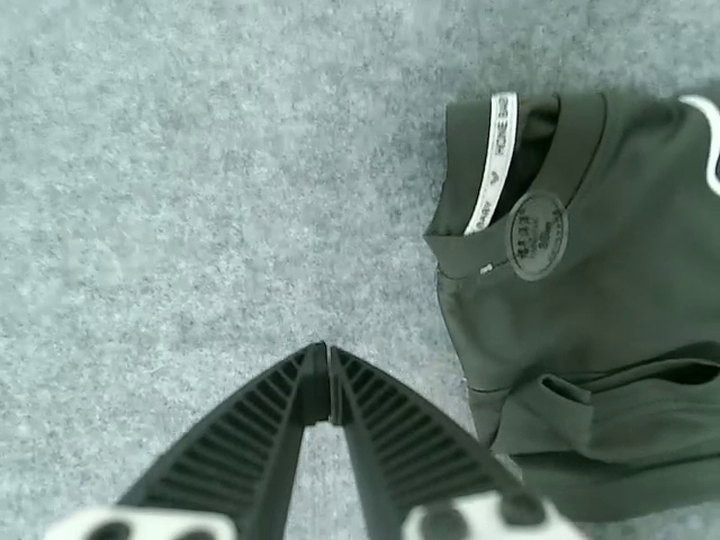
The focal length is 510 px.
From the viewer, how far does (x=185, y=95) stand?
240 mm

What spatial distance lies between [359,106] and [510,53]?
0.07 metres

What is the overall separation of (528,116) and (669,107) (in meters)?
0.07

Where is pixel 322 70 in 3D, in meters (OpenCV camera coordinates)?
(-0.016, -0.093, 0.235)

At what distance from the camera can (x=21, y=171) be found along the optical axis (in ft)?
0.81

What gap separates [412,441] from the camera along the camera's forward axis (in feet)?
0.31

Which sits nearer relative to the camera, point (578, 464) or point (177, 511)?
point (177, 511)

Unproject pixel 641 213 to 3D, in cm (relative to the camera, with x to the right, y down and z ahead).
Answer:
(12.1, -2.5, 21.7)

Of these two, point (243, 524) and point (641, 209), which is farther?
point (641, 209)

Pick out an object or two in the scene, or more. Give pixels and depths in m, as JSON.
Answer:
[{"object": "collar", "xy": [496, 170], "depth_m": 0.198}]

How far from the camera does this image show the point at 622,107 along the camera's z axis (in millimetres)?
202

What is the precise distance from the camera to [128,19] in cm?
23.9

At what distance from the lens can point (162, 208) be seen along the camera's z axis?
9.63 inches

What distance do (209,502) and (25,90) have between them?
9.72 inches

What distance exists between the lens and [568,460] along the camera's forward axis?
9.17 inches

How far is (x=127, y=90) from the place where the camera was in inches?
9.51

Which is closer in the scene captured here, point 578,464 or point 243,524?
point 243,524

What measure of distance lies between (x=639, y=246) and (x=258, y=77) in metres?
0.19
